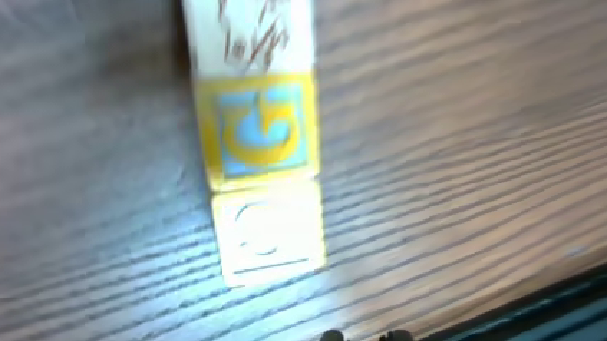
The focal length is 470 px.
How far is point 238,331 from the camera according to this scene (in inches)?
6.91

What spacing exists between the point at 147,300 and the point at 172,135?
0.058m

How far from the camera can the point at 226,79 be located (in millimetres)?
116

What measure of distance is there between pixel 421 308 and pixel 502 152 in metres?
0.075

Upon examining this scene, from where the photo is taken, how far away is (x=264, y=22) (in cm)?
11.3

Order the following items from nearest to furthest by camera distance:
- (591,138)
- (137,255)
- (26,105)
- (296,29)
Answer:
(296,29), (26,105), (137,255), (591,138)

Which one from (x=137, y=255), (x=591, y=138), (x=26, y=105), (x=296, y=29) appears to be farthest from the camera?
(x=591, y=138)

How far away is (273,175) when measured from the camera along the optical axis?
126 mm

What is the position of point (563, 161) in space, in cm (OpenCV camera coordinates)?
(11.0, -0.4, 18.6)

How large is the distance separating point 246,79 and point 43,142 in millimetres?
65

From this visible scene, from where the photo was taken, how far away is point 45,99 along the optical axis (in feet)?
0.447

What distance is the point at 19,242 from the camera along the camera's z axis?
148 millimetres

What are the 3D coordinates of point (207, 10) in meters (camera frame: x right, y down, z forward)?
(-0.021, -0.036, 0.110)

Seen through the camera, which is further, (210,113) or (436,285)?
(436,285)

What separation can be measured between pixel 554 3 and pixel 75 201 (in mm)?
174

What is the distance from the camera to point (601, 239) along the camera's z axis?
0.683 ft

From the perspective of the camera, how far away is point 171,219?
15.6 centimetres

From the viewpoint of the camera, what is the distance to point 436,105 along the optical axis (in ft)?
0.538

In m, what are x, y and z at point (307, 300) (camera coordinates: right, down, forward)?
(0.002, 0.050, 0.179)

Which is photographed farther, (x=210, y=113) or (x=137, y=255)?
(x=137, y=255)

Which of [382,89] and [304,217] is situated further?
[382,89]

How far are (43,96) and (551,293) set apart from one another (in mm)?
216

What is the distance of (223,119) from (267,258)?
42 millimetres
